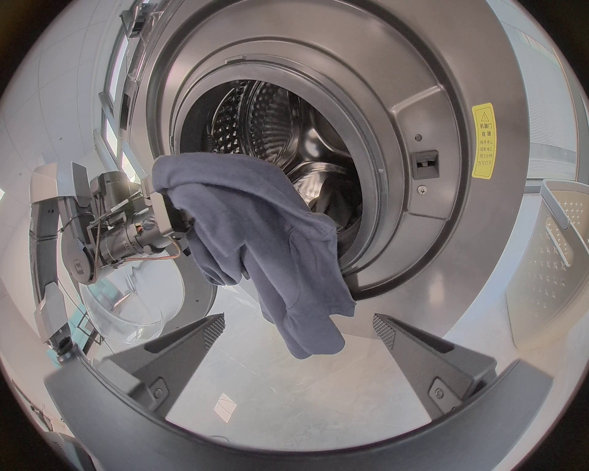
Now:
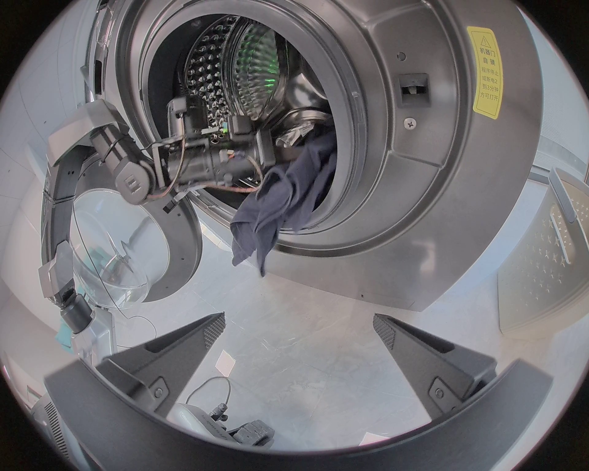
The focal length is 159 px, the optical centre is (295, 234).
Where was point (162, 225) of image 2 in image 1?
[180, 266]
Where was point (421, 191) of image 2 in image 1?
[431, 240]
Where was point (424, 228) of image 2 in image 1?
[434, 269]
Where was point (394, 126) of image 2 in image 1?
[409, 193]
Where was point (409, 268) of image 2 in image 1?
[424, 304]
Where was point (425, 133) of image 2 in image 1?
[434, 196]
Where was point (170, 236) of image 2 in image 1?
[186, 278]
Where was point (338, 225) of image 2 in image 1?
[358, 271]
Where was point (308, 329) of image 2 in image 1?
[323, 371]
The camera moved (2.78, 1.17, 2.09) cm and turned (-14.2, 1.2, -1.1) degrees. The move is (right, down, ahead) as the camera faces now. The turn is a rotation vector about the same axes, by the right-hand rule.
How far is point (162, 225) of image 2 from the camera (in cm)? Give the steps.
Match in image 1: (180, 266)
Lens distortion: too large to triangulate
Depth ≈ 28.9 cm
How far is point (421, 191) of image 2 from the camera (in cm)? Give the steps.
Match in image 1: (431, 240)
Lens distortion: too large to triangulate
Depth ≈ 10.5 cm
